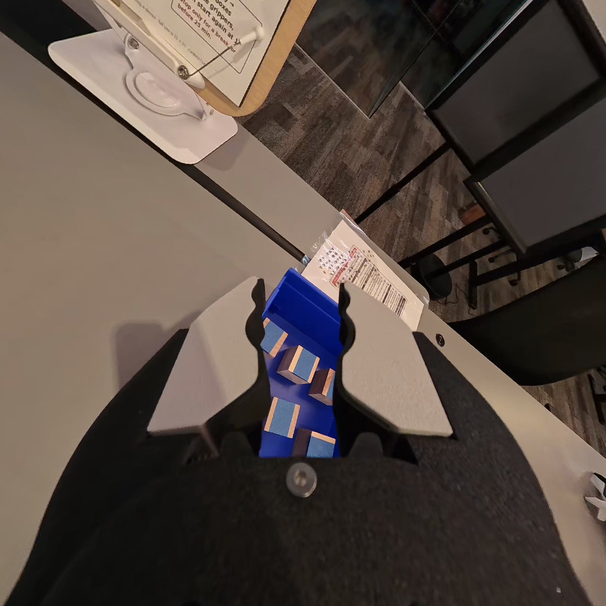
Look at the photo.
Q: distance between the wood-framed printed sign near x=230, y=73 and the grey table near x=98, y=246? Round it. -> Around 10 inches.
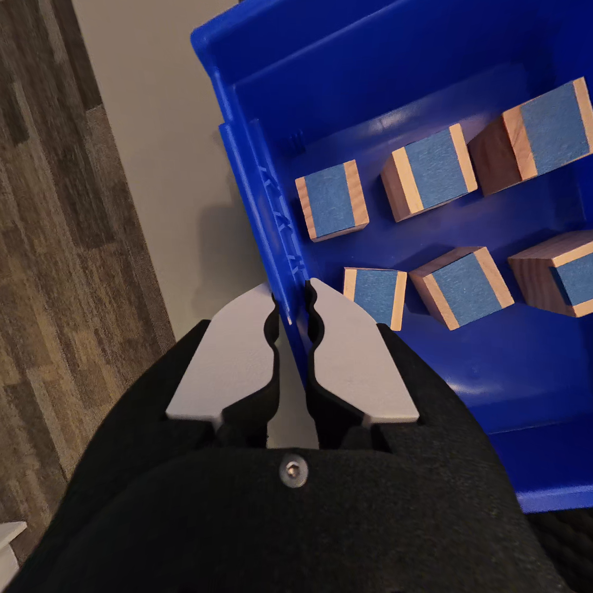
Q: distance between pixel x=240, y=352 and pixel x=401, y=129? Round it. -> Around 7 inches.
